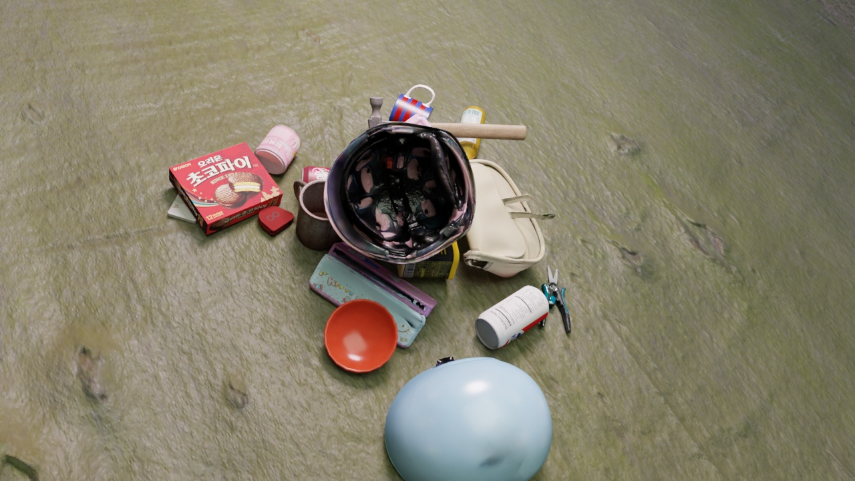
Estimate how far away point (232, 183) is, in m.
1.109
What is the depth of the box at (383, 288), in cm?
109.4
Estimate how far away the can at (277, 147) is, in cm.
119.5
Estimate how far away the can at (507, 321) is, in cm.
111.9
